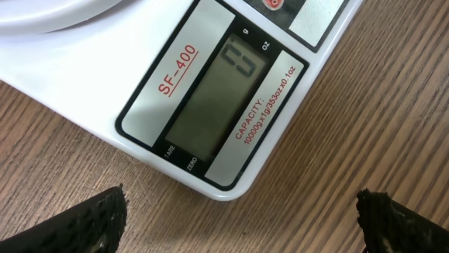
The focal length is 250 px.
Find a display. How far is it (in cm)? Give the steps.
Location: (212, 109)
Endpoints: (186, 150), (251, 47)
Size in the image = sqrt((251 - 186)^2 + (150 - 47)^2) = 122 px
True size: about 5.1 cm
Distance = focal length * true size / size in the image = 250 * 5.1 / 122 = 10.5 cm
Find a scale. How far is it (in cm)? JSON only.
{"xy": [181, 74], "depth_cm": 10.2}
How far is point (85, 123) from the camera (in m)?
0.097
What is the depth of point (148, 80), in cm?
10.0
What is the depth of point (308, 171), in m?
0.131
